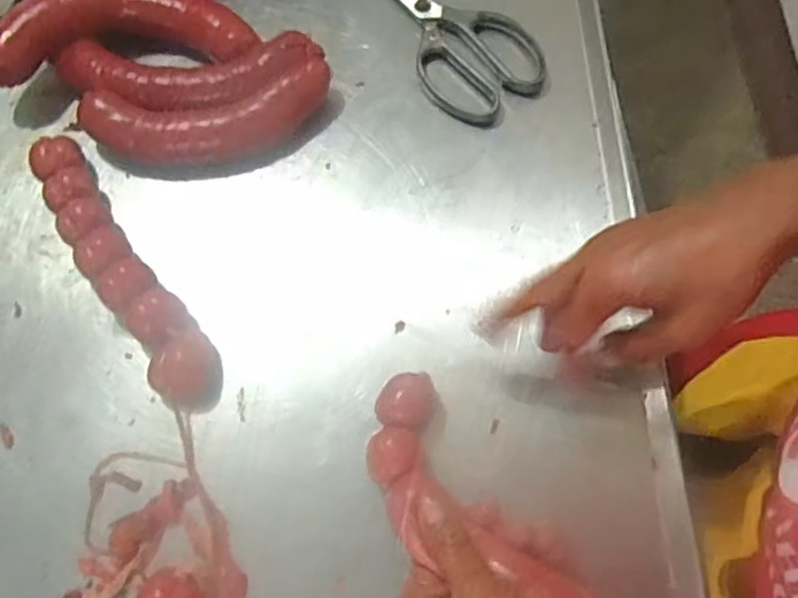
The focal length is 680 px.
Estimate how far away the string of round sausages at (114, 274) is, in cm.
48.4
